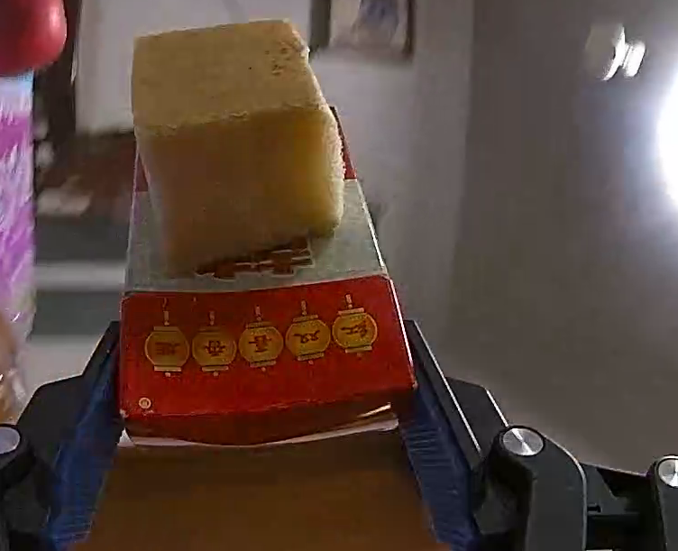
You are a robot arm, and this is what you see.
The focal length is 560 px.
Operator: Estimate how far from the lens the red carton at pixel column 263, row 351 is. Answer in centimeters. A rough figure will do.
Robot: approximately 10 cm
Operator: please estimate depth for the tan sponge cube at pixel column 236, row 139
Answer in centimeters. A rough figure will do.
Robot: approximately 10 cm
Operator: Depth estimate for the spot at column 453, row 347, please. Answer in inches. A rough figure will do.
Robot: approximately 149 in
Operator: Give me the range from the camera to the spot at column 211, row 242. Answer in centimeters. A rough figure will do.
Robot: approximately 11 cm
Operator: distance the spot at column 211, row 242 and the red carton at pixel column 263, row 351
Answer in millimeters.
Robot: approximately 24 mm
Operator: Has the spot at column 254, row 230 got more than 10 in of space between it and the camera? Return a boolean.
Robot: false
